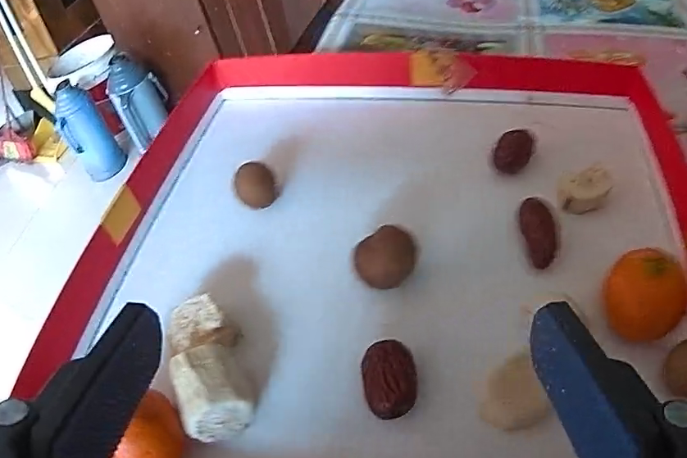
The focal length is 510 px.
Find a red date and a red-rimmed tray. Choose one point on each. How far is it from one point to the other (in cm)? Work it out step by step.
Red date: pixel (388, 378), depth ≈ 15.4 cm
Red-rimmed tray: pixel (655, 121), depth ≈ 22.1 cm
Offset across the image ≈ 17.1 cm
Depth offset = 22.1 - 15.4 = 6.7 cm
Total distance = sqrt(offset across the image^2 + depth offset^2) = sqrt(17.1^2 + 6.7^2) = 18.4 cm
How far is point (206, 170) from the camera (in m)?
0.263
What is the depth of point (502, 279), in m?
0.189
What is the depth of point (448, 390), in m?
0.159
